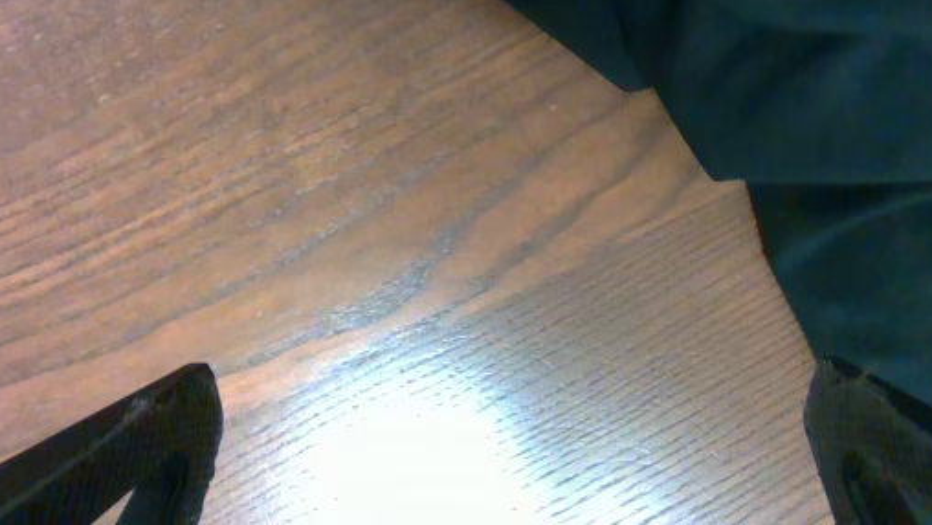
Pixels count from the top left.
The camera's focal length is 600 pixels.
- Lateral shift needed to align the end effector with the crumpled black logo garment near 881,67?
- Seen from the wrist camera, the crumpled black logo garment near 881,67 is offset from the fingertips by 13.0 centimetres right.
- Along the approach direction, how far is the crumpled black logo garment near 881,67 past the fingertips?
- The approach depth from the fingertips to the crumpled black logo garment near 881,67 is about 13.6 centimetres.
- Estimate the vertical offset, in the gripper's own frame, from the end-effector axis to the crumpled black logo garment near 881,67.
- The up/down offset of the crumpled black logo garment near 881,67 from the tool axis, in gripper coordinates, is 2.5 centimetres up.
